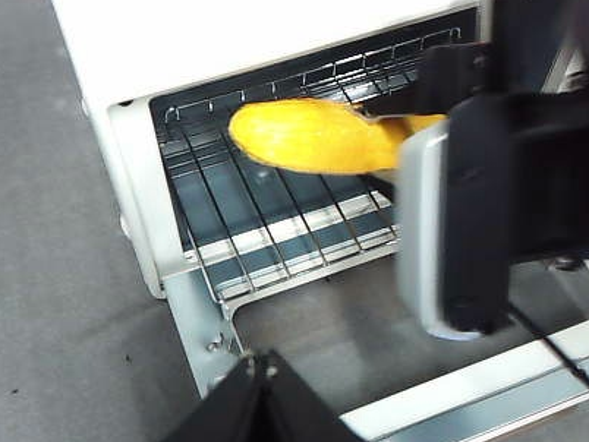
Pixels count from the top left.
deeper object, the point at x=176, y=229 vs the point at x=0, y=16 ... the point at x=0, y=16
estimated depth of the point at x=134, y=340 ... 44 cm
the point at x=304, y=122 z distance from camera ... 33 cm
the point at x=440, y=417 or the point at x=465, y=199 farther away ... the point at x=440, y=417
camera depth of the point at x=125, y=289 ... 46 cm
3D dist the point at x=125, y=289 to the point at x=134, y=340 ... 4 cm
